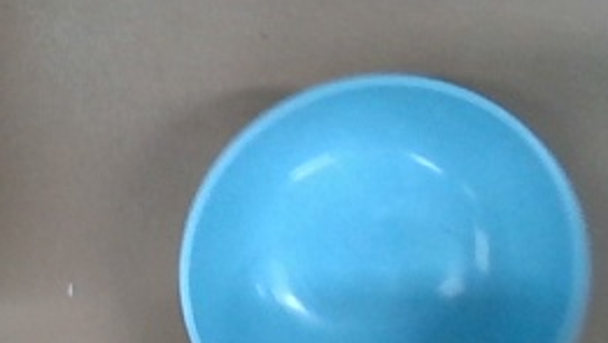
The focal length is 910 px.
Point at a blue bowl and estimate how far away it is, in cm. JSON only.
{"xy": [385, 253], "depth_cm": 33.8}
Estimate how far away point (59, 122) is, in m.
0.346
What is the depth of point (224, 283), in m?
0.325
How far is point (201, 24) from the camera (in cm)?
33.6
